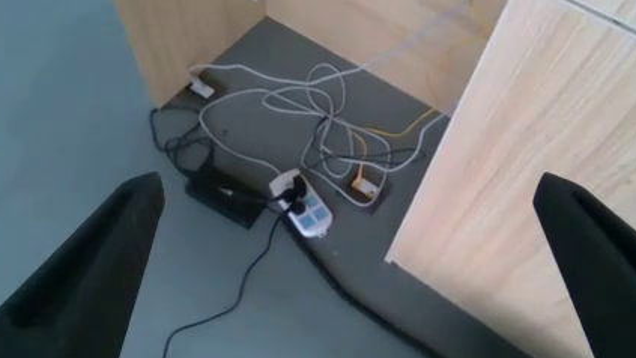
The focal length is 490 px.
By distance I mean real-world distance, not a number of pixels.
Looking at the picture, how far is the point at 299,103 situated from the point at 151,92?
13.72 inches

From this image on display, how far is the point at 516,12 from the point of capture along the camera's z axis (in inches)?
19.73

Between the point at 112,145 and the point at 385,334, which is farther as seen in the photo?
the point at 112,145

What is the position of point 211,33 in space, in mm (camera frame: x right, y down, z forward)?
(-257, -348, 1225)

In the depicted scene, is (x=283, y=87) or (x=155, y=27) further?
(x=283, y=87)

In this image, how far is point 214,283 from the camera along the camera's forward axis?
1.017 m

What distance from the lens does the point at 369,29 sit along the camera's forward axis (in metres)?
1.199

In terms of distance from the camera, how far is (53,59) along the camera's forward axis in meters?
1.291

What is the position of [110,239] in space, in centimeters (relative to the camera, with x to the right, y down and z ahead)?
(-4.2, 1.2, 10.1)

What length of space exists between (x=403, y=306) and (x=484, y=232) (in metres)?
0.314

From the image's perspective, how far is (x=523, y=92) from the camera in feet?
1.836

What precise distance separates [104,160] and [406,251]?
71.2 cm

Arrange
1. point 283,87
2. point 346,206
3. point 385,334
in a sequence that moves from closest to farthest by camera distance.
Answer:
point 385,334 < point 346,206 < point 283,87

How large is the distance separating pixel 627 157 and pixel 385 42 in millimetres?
741

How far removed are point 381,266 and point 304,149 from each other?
1.065ft

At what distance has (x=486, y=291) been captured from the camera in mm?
891

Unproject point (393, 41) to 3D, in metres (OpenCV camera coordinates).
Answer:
(0.175, -0.318, 1.181)

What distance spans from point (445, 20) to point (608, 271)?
3.437 ft

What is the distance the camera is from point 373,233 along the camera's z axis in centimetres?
109.2

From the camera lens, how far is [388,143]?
1.194 m

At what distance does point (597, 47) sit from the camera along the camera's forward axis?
47.7 cm

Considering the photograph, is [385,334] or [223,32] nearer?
[385,334]

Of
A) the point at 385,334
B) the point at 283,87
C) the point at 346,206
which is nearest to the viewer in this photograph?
the point at 385,334
